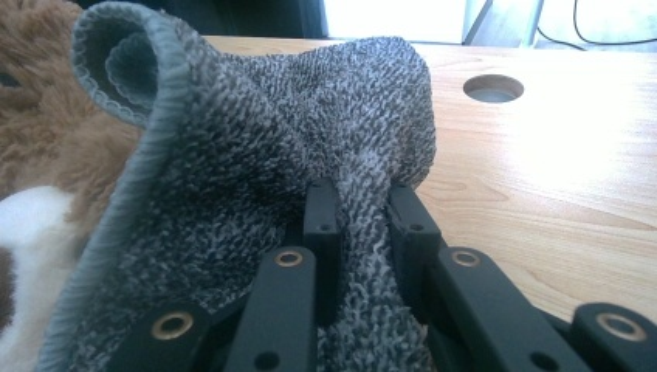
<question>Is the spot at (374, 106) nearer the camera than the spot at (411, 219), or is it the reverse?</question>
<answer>spot at (411, 219)</answer>
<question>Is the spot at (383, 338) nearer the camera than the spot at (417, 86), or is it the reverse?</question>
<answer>spot at (383, 338)</answer>
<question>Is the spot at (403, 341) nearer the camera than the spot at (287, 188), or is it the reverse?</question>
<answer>spot at (403, 341)</answer>
